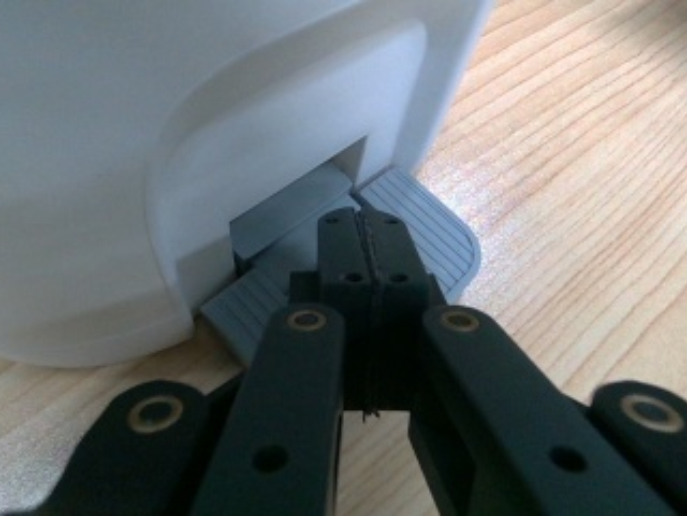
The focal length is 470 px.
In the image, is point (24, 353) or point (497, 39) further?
point (497, 39)

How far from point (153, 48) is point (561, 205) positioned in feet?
0.44

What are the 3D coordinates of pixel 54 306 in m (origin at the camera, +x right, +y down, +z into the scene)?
(-0.048, 0.008, 0.075)

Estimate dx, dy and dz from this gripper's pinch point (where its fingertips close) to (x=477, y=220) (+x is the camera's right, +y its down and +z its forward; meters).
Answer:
(0.034, -0.013, 0.030)

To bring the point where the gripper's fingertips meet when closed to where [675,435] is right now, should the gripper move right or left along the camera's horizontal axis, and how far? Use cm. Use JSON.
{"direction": "right", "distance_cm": 3.4}

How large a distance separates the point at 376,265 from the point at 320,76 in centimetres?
3.4

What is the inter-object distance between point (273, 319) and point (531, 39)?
0.591ft

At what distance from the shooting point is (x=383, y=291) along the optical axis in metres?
0.08

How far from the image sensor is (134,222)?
0.209ft

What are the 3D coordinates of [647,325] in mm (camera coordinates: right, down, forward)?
(82, 18, 129)

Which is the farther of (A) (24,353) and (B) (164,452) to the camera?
(A) (24,353)

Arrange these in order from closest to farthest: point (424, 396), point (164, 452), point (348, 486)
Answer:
point (164, 452) < point (424, 396) < point (348, 486)

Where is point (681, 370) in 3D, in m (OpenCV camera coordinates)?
(0.087, 0.029, 0.123)

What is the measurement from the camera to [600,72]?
188mm

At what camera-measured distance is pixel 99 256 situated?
67 mm

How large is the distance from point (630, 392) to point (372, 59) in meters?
0.07

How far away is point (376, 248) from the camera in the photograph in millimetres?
92

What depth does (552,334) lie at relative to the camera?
12.4 centimetres

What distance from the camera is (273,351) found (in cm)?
6.7

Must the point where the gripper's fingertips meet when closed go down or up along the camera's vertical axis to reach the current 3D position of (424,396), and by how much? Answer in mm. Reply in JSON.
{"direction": "down", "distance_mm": 21}

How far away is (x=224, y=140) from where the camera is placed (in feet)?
0.24

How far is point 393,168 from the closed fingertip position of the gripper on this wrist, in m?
0.03

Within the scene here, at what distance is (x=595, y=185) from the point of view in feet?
0.51

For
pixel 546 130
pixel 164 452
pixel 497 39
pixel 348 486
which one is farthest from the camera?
pixel 497 39

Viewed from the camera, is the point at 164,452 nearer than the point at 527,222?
Yes

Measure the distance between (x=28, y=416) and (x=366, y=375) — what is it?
7.7cm
